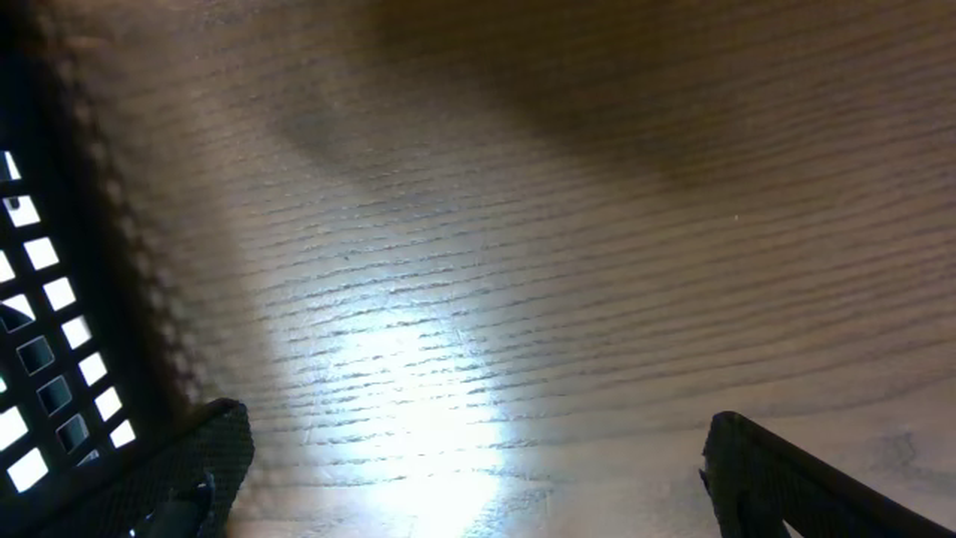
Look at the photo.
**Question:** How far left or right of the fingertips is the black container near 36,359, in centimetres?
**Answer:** left by 11.8

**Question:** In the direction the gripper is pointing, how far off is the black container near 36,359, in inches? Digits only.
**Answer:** 1.4

